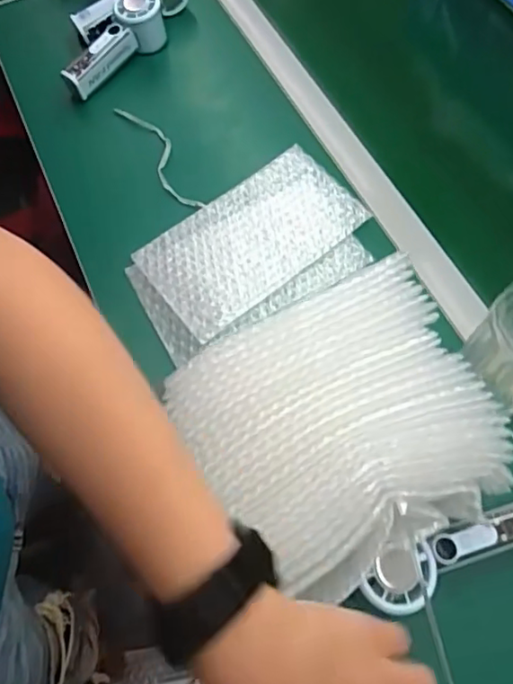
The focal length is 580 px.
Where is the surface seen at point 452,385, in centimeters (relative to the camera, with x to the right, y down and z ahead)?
(13.8, 2.8, 42.2)

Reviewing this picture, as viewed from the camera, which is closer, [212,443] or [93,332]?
[93,332]

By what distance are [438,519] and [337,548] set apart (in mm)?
72

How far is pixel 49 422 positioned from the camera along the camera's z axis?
27.1 centimetres

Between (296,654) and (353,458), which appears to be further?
(353,458)

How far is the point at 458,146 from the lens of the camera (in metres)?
1.070

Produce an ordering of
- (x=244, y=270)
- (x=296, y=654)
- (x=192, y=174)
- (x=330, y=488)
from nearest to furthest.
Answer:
1. (x=296, y=654)
2. (x=330, y=488)
3. (x=244, y=270)
4. (x=192, y=174)

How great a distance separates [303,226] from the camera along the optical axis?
59.8 cm

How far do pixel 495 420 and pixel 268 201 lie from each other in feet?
1.047

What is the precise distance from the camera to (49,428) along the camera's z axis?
27.2cm

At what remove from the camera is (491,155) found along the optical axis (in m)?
0.990

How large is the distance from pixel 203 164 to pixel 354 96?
82.0 centimetres

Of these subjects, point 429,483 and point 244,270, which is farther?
point 244,270

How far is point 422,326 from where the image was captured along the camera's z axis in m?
0.442

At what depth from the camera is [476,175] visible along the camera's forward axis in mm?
1051

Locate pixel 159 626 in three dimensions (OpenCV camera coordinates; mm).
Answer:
(-140, 401, 913)

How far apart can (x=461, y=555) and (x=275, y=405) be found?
177 mm

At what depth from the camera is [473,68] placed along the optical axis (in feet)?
3.012

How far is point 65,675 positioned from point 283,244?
47.8 cm

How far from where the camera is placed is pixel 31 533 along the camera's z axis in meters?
0.953

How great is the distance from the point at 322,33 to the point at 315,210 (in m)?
0.987

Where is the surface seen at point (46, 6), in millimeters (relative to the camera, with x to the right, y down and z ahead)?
(-293, -467, 752)

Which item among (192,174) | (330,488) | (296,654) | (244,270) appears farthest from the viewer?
(192,174)
